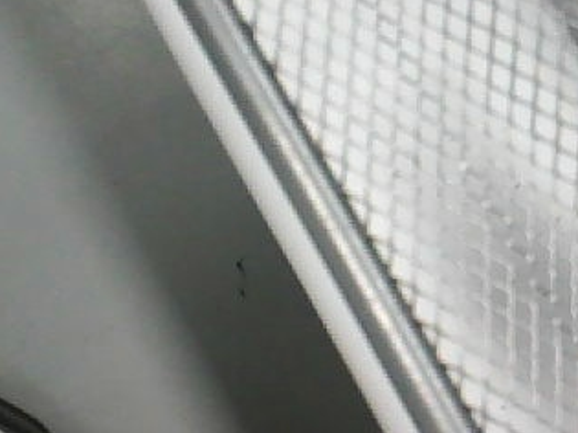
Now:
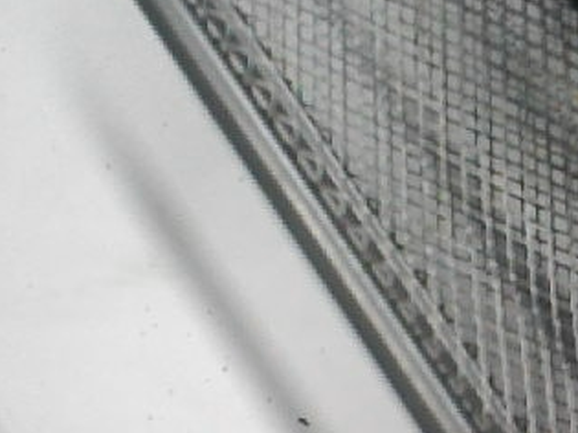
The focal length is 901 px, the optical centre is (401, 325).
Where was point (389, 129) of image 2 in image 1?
out of view
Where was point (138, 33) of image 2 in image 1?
out of view
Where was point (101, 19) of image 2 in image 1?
out of view
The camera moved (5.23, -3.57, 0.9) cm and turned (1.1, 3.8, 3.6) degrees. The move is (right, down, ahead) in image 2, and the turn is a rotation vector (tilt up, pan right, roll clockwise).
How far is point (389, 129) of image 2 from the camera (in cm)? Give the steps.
In image 1: out of view, so can't triangulate
Estimated depth ≈ 23.9 cm
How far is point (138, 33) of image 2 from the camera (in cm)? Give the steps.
In image 1: out of view, so can't triangulate
Estimated depth ≈ 23.7 cm
